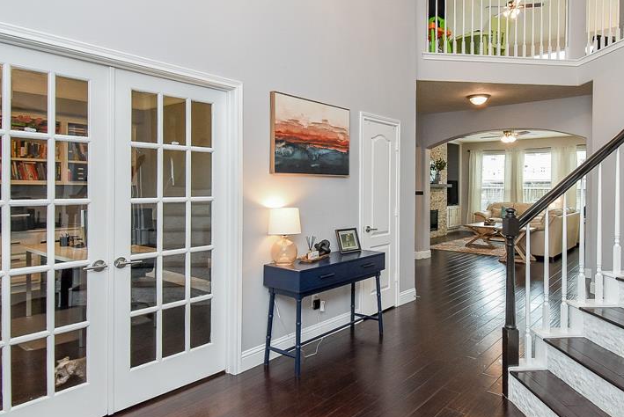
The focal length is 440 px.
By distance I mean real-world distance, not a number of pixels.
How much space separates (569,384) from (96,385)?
2.72m

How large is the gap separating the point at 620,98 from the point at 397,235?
305 centimetres

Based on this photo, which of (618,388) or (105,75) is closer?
(618,388)

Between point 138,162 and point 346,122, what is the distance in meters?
2.00

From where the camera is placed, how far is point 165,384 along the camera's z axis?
3.04 meters

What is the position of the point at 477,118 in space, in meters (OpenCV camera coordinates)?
(2.92, -1.58, 7.45)

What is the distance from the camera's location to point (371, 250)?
4562mm

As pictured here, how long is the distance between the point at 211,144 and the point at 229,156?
0.14 metres

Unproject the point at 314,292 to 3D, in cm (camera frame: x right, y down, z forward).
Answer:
(3, 63, 335)

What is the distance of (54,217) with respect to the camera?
8.37 feet

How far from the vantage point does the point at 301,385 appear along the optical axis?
10.2 feet

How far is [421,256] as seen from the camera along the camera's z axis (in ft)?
26.4

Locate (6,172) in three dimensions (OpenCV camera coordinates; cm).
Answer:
(-148, -18, 237)

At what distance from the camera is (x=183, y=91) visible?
306cm

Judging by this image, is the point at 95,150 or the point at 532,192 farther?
the point at 532,192

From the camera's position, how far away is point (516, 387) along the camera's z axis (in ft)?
8.66

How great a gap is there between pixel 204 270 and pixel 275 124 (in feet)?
4.02

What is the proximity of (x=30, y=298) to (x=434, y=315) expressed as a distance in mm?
3564

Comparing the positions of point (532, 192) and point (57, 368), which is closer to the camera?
point (57, 368)

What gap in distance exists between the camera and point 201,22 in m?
3.06

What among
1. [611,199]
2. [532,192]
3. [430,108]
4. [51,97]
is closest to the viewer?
[51,97]

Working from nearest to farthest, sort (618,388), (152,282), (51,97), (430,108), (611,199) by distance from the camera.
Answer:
(618,388) < (51,97) < (152,282) < (611,199) < (430,108)

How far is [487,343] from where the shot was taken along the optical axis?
3.73 m
